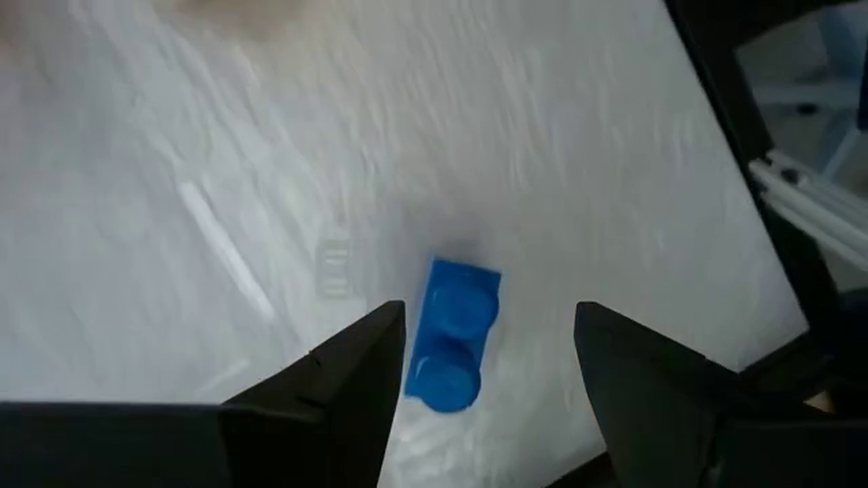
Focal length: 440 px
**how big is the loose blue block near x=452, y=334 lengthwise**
Approx. 6.4 cm

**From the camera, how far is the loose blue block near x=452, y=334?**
Approx. 18.6 cm

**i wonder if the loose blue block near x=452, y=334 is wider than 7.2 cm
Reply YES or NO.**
NO

